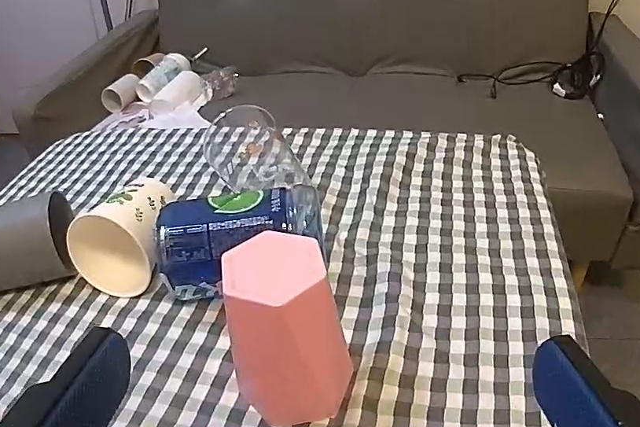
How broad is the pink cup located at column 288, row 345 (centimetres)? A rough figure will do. roughly 5 centimetres
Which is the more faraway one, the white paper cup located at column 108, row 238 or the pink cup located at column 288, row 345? the white paper cup
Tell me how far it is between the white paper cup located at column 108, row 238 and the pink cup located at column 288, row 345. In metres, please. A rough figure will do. roughly 0.19 metres
